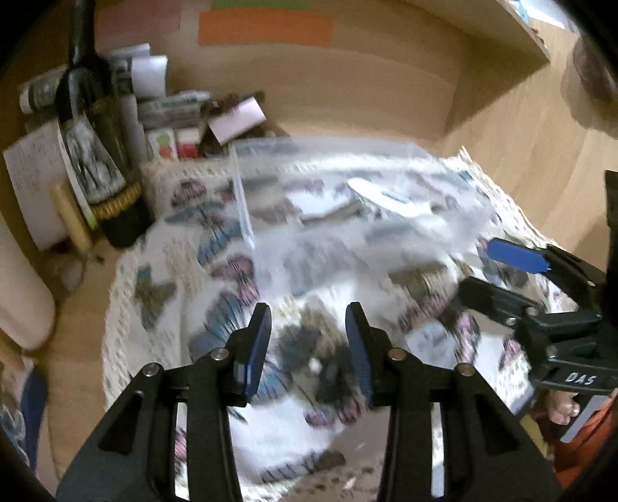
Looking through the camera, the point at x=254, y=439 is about 0.110m away.
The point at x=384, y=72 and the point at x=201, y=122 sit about 0.328m from each other.
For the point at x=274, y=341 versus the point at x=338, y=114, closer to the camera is the point at x=274, y=341.
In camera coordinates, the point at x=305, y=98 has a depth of 0.337m.
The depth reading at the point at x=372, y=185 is 0.295m.
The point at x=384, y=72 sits 0.327m from the camera.
